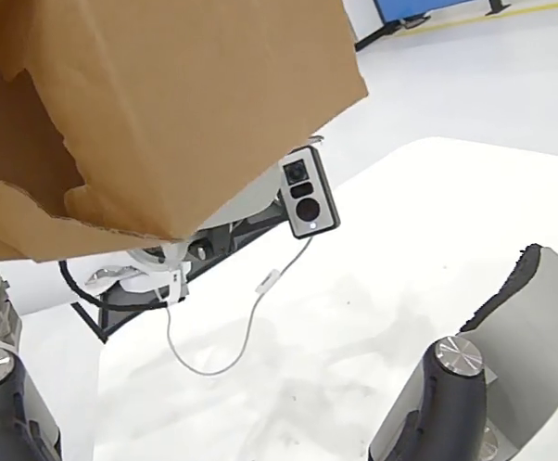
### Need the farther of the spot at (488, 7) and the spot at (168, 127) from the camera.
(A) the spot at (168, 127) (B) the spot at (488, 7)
(B)

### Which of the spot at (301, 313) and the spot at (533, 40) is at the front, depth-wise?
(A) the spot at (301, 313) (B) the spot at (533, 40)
(A)

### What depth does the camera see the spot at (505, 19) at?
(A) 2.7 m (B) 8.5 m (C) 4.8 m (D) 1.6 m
(A)

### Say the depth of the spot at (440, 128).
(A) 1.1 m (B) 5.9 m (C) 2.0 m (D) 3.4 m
(C)

